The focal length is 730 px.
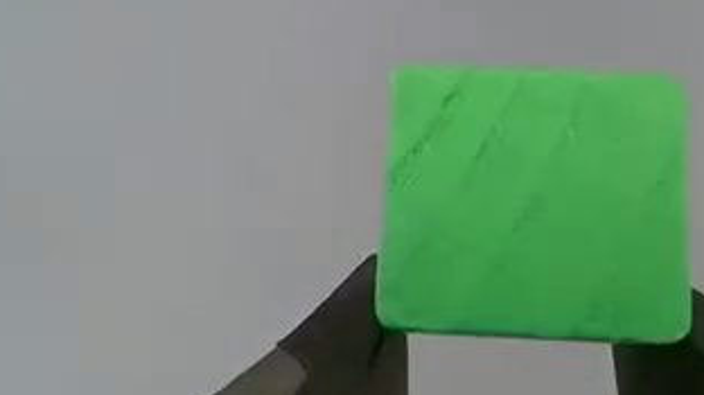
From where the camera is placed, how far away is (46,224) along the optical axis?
0.853 feet

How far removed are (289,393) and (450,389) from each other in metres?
0.186

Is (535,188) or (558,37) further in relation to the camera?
(558,37)

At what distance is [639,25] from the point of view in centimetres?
27.5

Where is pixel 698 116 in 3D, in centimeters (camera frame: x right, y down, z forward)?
(13.3, -3.1, 26.6)

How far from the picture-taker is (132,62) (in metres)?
0.274

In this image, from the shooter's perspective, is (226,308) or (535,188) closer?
(535,188)

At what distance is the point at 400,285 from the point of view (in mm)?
74

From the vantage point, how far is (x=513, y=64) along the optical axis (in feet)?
0.891

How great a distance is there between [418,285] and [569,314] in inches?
0.61

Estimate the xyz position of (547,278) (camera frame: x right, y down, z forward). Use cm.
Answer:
(2.0, 0.8, 7.2)

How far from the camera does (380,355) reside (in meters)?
0.078

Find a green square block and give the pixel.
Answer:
[540,202]

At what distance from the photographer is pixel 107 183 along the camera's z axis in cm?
26.3

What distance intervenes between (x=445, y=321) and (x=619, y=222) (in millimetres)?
20

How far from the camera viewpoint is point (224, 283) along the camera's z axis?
254 millimetres

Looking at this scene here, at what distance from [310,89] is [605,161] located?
0.679ft

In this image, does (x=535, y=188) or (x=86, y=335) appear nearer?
(x=535, y=188)
